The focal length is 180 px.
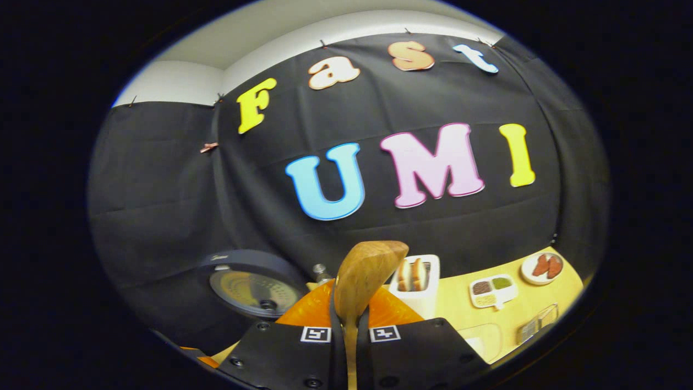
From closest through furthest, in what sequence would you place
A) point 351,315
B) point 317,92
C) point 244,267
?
point 351,315 < point 244,267 < point 317,92

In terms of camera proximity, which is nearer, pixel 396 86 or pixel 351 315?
pixel 351 315

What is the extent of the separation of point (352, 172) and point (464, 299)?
2.123 feet

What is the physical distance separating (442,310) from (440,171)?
20.89 inches

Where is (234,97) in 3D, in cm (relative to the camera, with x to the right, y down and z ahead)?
(-67.2, -67.6, 74.0)

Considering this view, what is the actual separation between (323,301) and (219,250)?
40.63 inches

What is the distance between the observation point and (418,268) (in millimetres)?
370

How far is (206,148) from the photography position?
2.407 feet

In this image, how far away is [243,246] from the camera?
0.790 metres

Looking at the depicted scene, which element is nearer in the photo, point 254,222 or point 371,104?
point 371,104

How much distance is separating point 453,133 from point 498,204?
1.192 feet

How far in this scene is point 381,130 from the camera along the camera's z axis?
60.1cm

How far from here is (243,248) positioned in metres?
0.789

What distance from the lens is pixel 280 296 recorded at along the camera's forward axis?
0.937 ft

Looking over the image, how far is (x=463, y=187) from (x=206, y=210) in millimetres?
1251

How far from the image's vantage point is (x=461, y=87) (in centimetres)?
48.3

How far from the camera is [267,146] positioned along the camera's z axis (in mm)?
726

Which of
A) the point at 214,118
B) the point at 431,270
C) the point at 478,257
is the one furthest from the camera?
the point at 214,118

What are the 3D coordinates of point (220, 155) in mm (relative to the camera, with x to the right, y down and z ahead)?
(-685, -253, 758)

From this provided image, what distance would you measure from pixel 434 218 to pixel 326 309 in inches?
23.68

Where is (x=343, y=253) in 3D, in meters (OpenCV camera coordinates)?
(-0.012, 0.272, 0.696)

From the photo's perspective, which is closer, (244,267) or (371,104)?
(244,267)

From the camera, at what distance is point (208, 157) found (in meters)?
0.744
